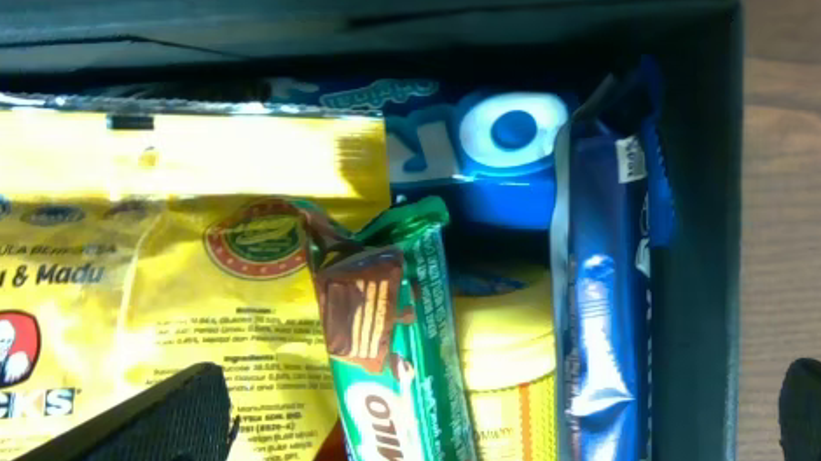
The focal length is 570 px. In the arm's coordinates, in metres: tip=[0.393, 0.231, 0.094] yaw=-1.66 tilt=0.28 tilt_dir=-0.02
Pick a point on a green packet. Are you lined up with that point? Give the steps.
Green packet: at (383, 290)
Where the gripper would land: (500, 304)
Gap right in the image ≈ -0.024 m
Gap up in the image ≈ 0.012 m
Image right, in the arm's axes = (cos(yaw), sin(yaw)) = (cos(-1.66), sin(-1.66)) = (-0.089, -0.996)
Image up, in the arm's axes = (-sin(yaw), cos(yaw)) = (0.996, -0.089)
Move = gap right × image right + gap up × image up = -0.024 × (-0.089, -0.996) + 0.012 × (0.996, -0.089) = (0.014, 0.023) m
Goal = tip + move = (0.393, 0.231) + (0.014, 0.023) = (0.407, 0.254) m
Distance to move = √(0.014² + 0.023²) = 0.027 m
Lined up (within 0.02 m)? 0.027 ≥ 0.02, so no
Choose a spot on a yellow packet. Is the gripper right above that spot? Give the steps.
Yellow packet: at (126, 259)
Where the gripper would land: (500, 304)
Gap right in the image ≈ -0.088 m
Gap up in the image ≈ 0.014 m
Image right, in the arm's axes = (cos(yaw), sin(yaw)) = (cos(-1.66), sin(-1.66)) = (-0.089, -0.996)
Image up, in the arm's axes = (-sin(yaw), cos(yaw)) = (0.996, -0.089)
Move = gap right × image right + gap up × image up = -0.088 × (-0.089, -0.996) + 0.014 × (0.996, -0.089) = (0.022, 0.086) m
Goal = tip + move = (0.393, 0.231) + (0.022, 0.086) = (0.415, 0.317) m
Distance to move = √(0.022² + 0.086²) = 0.089 m
Lined up (within 0.02 m)? 0.089 ≥ 0.02, so no
